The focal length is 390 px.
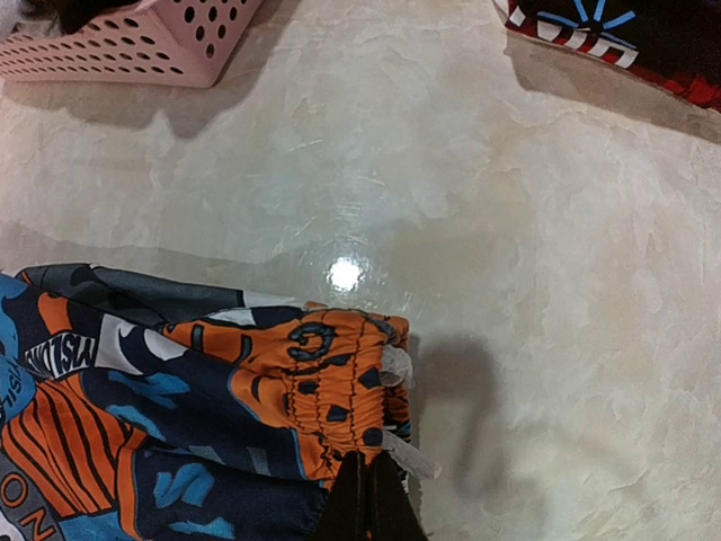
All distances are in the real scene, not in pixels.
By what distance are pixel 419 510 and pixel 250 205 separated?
0.172m

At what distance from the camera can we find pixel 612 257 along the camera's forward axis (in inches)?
6.61

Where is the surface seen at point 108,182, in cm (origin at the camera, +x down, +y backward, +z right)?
(-5.4, -19.8, -15.7)

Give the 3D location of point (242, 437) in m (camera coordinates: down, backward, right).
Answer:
(0.056, -0.116, -0.040)

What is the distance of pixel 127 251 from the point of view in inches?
7.47

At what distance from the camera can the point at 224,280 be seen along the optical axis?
0.182 meters

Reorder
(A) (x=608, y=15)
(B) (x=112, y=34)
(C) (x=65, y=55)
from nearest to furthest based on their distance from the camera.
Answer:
(A) (x=608, y=15)
(B) (x=112, y=34)
(C) (x=65, y=55)

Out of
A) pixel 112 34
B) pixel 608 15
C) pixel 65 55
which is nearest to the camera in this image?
pixel 608 15

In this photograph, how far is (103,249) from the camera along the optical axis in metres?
0.192

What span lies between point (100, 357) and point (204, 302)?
2.03 inches

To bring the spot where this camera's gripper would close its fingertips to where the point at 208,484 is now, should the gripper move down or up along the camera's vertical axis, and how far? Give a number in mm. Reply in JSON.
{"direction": "down", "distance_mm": 29}

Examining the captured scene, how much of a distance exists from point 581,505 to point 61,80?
450 millimetres

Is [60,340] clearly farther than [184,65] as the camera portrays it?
No

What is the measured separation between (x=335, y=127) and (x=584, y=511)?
0.789ft

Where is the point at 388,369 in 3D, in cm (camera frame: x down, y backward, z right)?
(3.2, -12.1, 0.8)

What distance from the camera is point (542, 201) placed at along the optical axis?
17.5cm

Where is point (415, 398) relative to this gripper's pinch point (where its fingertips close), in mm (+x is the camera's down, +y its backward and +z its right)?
(6, -74, 23)

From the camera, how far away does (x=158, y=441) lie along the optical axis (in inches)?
5.07

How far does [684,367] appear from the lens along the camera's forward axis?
155 millimetres

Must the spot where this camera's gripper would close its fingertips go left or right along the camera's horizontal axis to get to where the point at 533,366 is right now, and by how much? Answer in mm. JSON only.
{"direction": "right", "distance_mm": 79}

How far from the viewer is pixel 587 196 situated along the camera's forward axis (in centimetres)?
17.4

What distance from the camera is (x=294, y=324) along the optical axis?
11.8 centimetres

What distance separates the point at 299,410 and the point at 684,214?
226 millimetres

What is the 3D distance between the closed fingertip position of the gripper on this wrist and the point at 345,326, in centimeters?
4.0

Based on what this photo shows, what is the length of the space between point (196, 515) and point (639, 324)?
223 millimetres

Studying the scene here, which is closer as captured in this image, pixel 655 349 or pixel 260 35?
pixel 655 349

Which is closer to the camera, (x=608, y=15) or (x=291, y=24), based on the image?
(x=608, y=15)
